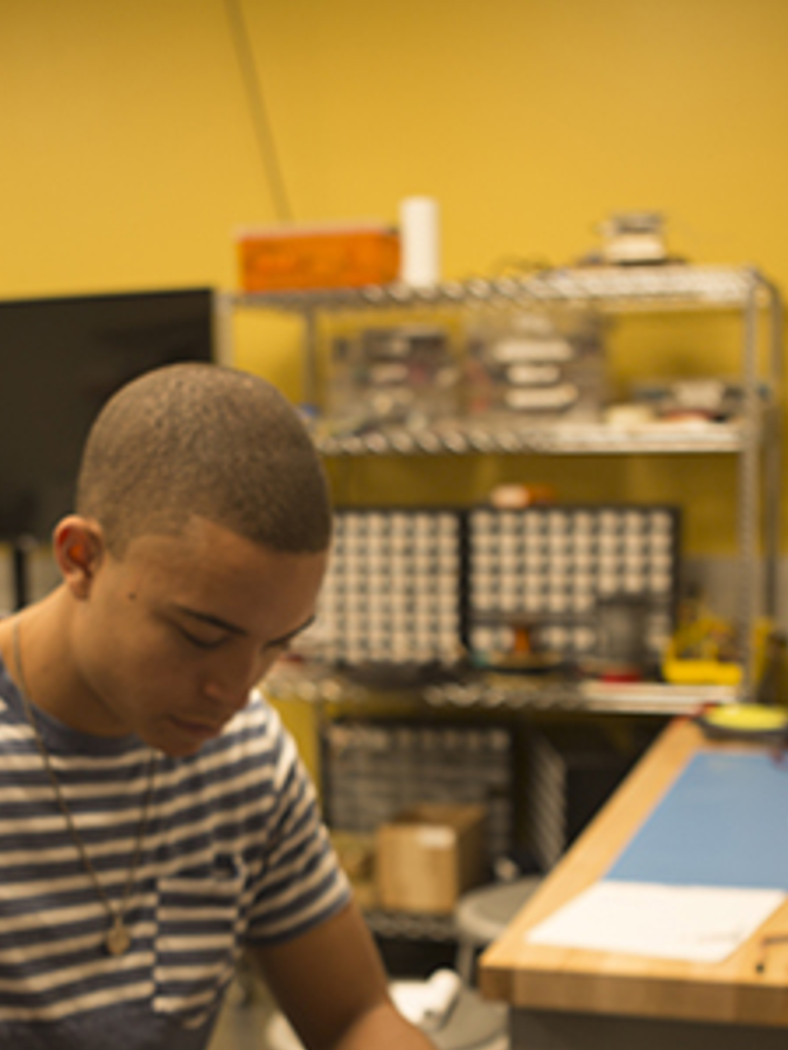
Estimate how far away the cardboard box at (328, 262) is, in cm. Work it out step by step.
Edge pixels: (237, 262), (399, 253)
Real size ≈ 35.5 cm
Size in pixels = sqrt((399 - 237)^2 + (262 - 253)^2) = 162 px
Focal length ≈ 1550 px
Distance from the camera = focal length * real size / size in pixels = 1550 * 35.5 / 162 = 339.7 cm
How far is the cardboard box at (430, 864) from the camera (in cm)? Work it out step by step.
Edge pixels: (374, 858), (485, 858)
Real size ≈ 24.7 cm
Size in pixels = 485 - 374 = 111 px
Distance from the camera = focal length * real size / size in pixels = 1550 * 24.7 / 111 = 344.9 cm
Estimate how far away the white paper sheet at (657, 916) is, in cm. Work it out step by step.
Edge pixels: (529, 940), (784, 893)
Real size ≈ 29.1 cm
Size in pixels = sqrt((784 - 529)^2 + (940 - 893)^2) = 259 px
Distance from the camera = focal length * real size / size in pixels = 1550 * 29.1 / 259 = 174.2 cm
